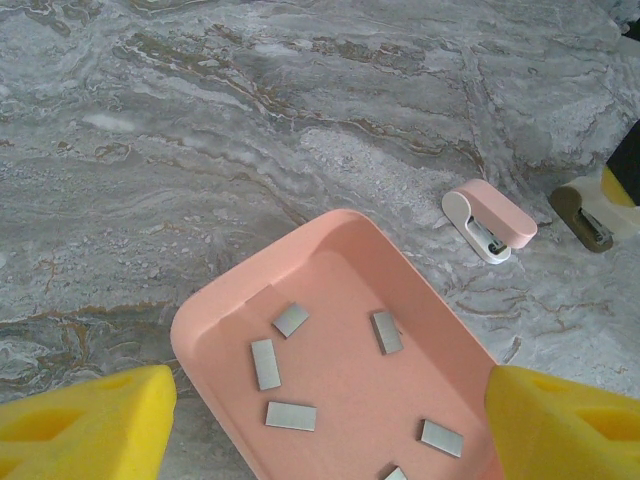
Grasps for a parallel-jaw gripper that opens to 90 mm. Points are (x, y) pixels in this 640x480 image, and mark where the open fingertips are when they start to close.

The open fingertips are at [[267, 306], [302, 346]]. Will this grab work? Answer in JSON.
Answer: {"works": true}

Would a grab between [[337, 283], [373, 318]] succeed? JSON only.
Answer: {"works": false, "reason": "misses"}

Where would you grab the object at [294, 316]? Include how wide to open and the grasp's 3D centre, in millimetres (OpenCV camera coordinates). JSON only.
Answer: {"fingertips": [[276, 299], [310, 339]], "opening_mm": 32, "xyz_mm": [-19, 48, 240]}

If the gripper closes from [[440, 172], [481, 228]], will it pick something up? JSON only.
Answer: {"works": false, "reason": "finger_hits_object"}

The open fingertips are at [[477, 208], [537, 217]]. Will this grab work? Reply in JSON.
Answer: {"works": false, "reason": "finger_hits_object"}

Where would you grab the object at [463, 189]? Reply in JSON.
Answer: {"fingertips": [[444, 184], [519, 251]]}

